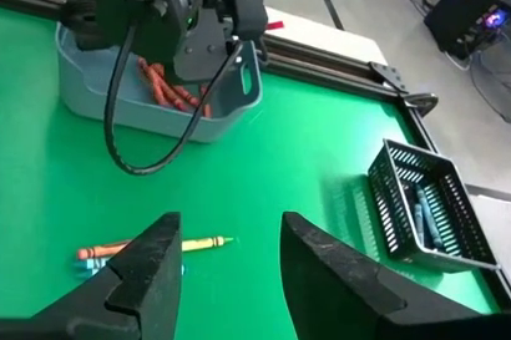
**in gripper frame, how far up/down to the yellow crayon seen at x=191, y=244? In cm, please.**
13.8 down

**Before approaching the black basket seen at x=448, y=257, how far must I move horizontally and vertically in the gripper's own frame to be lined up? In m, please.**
0.242 right, then 0.175 down

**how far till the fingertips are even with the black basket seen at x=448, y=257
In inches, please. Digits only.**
10.2

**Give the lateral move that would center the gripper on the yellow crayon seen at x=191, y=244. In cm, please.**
1.9 left

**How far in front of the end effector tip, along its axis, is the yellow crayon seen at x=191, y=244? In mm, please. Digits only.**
222

